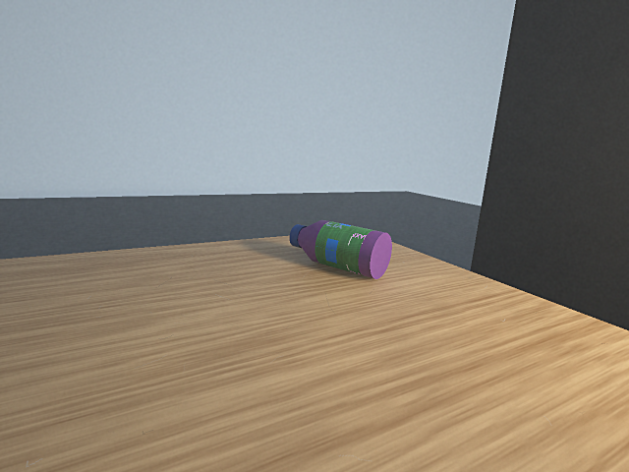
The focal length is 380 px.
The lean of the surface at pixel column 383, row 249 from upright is 0°.
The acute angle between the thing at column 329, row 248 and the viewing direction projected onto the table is 55°.
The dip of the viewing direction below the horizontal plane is 14°.
